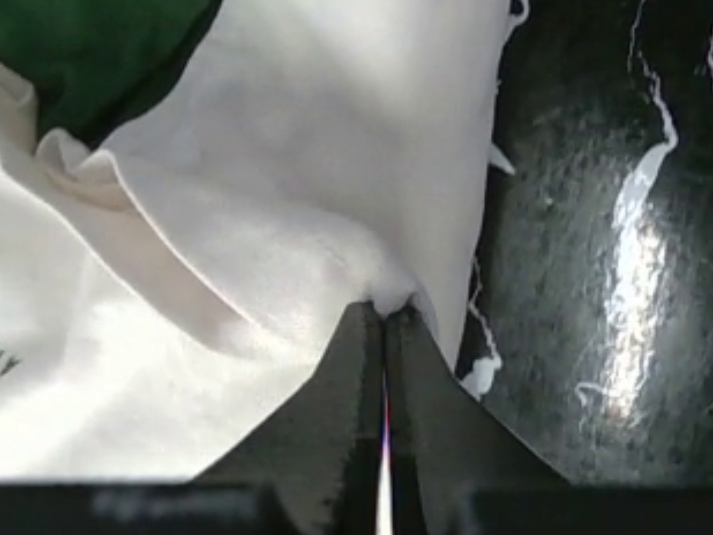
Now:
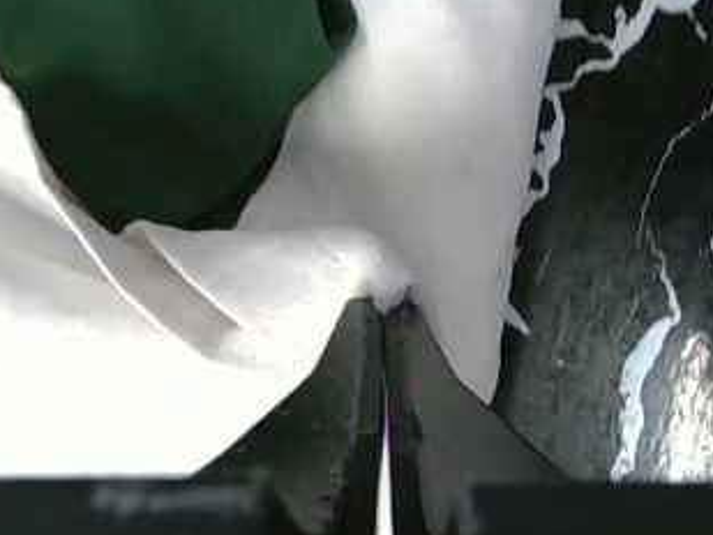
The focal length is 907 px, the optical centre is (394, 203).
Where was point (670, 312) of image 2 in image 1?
[665, 137]
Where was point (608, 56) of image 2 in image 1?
out of view
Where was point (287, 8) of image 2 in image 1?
out of view
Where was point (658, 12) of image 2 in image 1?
out of view
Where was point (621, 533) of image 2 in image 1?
on the gripper
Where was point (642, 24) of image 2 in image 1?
out of view
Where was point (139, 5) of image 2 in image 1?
out of view
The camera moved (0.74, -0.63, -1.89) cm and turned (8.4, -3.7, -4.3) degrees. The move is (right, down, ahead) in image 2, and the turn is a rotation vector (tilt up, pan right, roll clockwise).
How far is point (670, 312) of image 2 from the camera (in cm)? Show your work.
In image 1: (665, 137)
Lens distortion: small
Without the rotation = (665, 137) rotated by (-8.4, 3.7, 4.3) degrees = (730, 293)
Shift in x = 730 - 670 = 60 px
Pixels from centre = 730 - 394 = 336 px
Depth = (focal length × move right - pixels from centre × move ahead) / shift = (907 × 0.74 - 336 × (-1.89)) / 60 = (671.18 - (-635.04)) / 60 = 1306.22 / 60 = 21.8 cm
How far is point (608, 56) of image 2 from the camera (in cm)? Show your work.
In image 1: out of view, so can't triangulate
Estimated depth ≈ 21.0 cm
